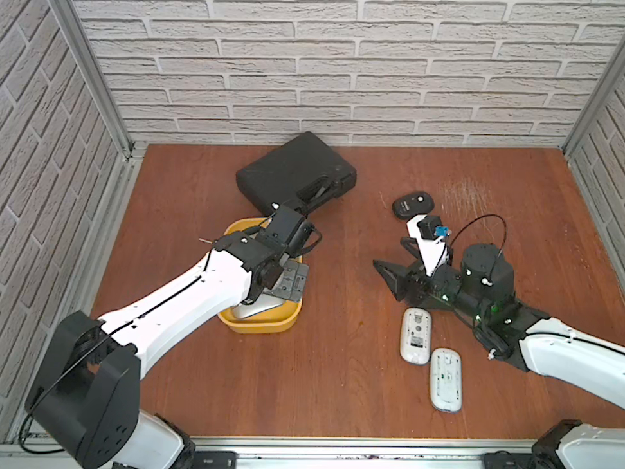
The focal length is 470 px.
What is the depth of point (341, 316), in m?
0.94
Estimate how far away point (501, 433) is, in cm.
80.6
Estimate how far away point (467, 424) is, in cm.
81.5
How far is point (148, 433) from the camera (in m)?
0.57
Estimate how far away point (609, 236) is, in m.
1.11
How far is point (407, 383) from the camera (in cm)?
85.6
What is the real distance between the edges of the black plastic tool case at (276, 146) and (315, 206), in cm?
20.2
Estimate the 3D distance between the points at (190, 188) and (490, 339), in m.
0.77
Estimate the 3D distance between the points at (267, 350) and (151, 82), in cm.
68.2
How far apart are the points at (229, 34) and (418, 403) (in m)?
0.84
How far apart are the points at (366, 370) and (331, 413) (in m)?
0.10
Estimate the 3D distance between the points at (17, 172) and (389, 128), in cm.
82.9
